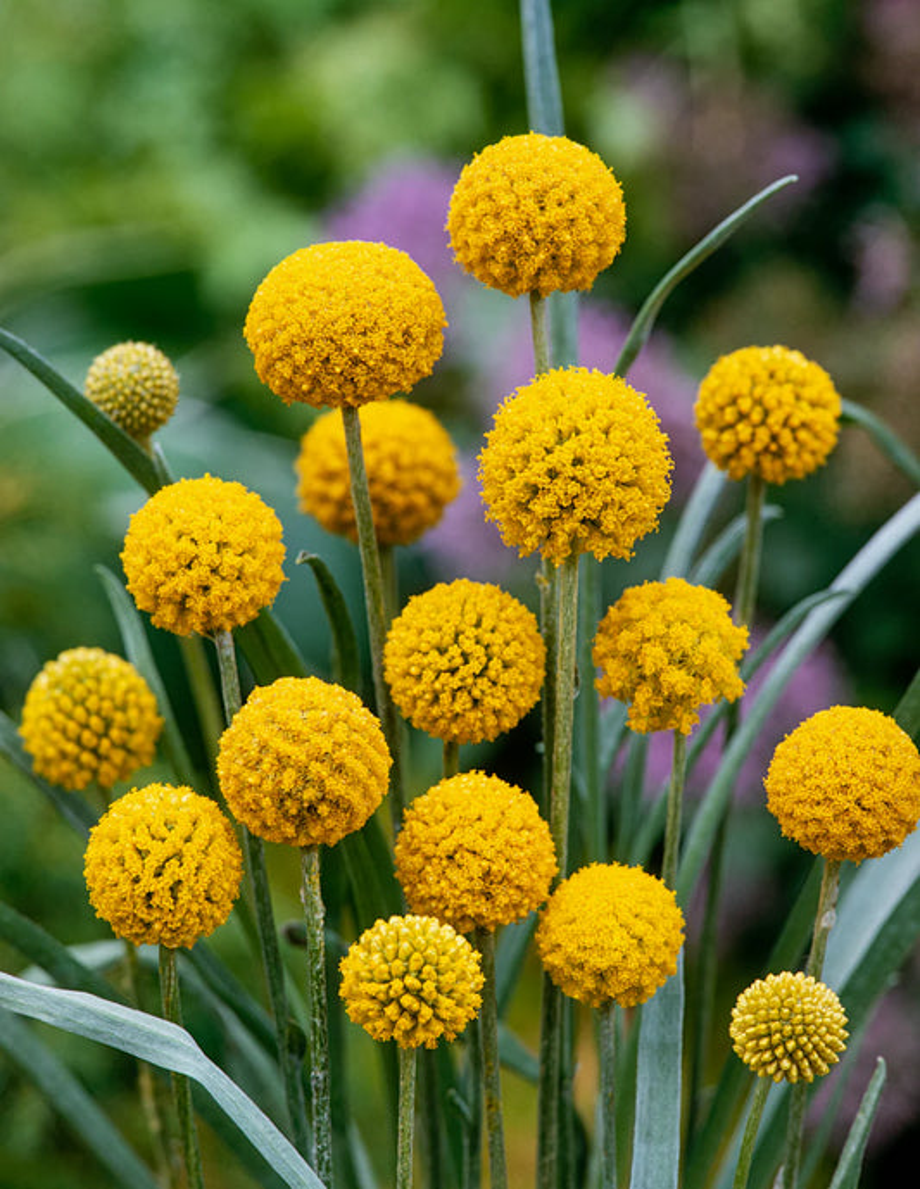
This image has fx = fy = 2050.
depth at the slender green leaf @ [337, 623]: 35cm
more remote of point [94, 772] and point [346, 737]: point [94, 772]
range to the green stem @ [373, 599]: 32cm
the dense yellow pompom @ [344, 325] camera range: 30cm
